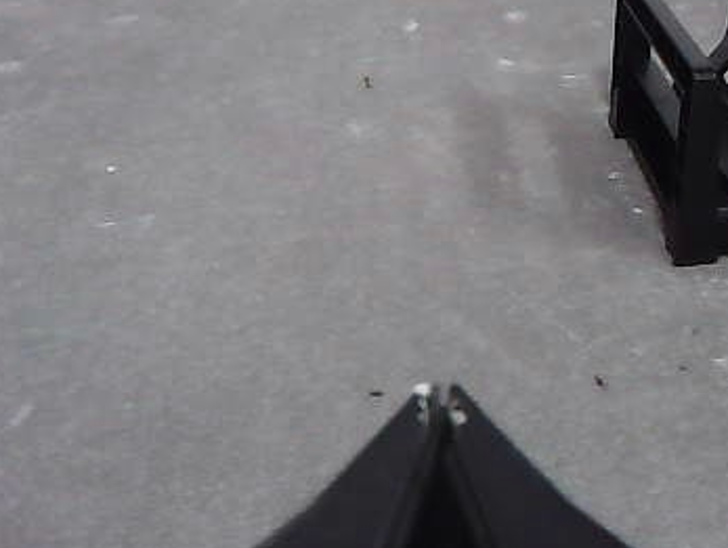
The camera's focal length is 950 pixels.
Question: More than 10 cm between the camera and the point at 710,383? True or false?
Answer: true

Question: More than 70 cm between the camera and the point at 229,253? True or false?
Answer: false

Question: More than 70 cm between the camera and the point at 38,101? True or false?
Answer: false

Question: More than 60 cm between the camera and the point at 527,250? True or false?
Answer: false

